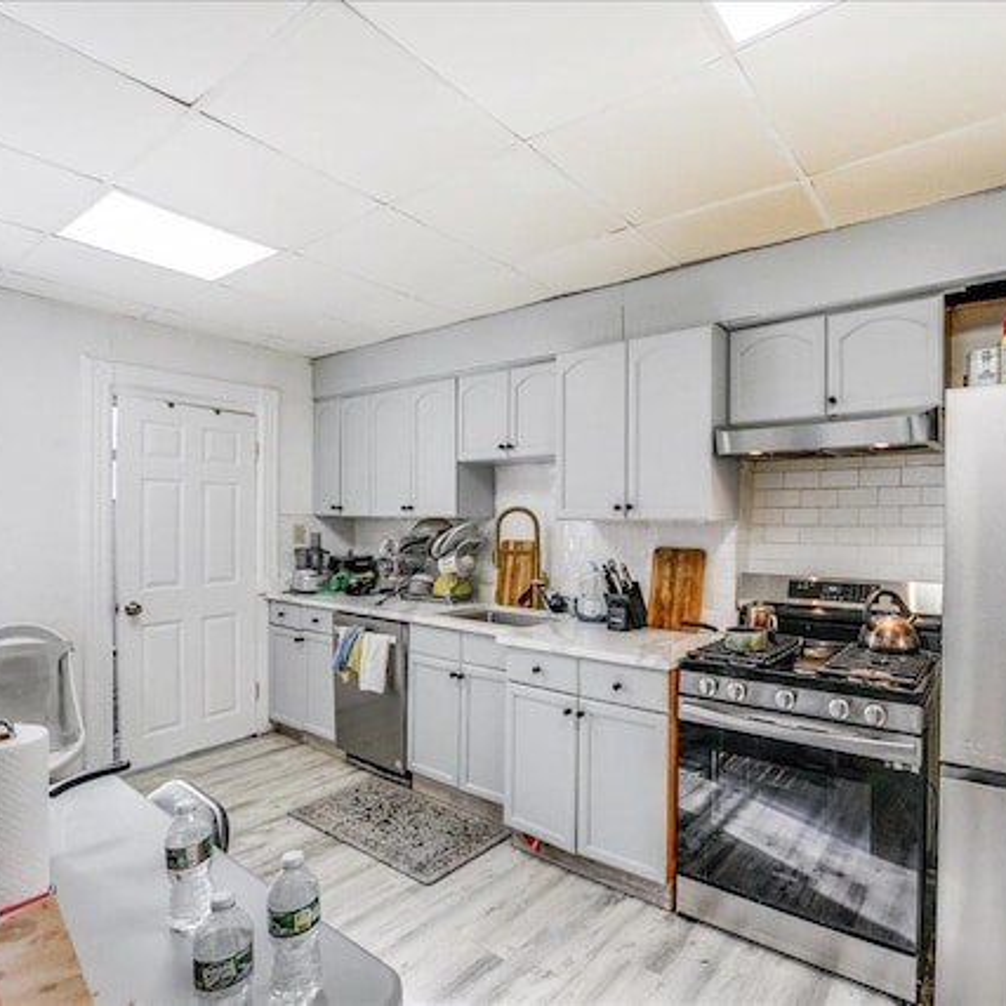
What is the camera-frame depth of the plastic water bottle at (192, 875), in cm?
99.7
